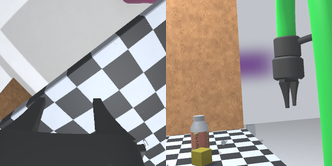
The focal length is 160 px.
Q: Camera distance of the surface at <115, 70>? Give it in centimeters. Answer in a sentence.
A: In camera coordinates, the surface at <115, 70> has a depth of 26 cm.
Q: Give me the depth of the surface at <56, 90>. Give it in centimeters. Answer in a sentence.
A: The surface at <56, 90> has a depth from the camera of 27 cm.
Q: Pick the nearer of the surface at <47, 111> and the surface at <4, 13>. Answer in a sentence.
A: Comparing the surface at <47, 111> and the surface at <4, 13>, the smaller distance from the camera belongs to the surface at <47, 111>.
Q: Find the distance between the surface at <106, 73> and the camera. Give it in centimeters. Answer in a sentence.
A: The distance between the lens and the surface at <106, 73> is 26 cm.
